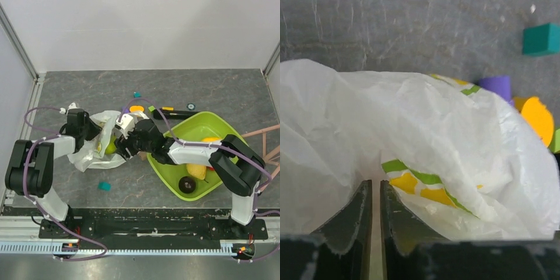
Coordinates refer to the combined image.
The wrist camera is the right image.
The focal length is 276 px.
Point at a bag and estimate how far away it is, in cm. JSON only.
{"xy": [297, 140], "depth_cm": 13.4}
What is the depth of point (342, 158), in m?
0.14
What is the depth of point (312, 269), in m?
0.03
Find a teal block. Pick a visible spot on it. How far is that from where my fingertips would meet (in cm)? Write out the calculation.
Where the fingertips would meet: at (376, 187), depth ~ 14.9 cm
Teal block: at (541, 38), depth ~ 26.1 cm
Forward = object depth - fingertip depth = 26.1 - 14.9 = 11.2 cm
Right of the fingertips ~ 15.7 cm
Down from the fingertips ~ -12.9 cm
Total distance = sqrt(forward**2 + right**2 + down**2) = sqrt(11.2**2 + 15.7**2 + (-12.9)**2) = 23.2 cm
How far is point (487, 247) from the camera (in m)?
0.03
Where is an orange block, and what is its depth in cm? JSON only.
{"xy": [538, 117], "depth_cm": 24.8}
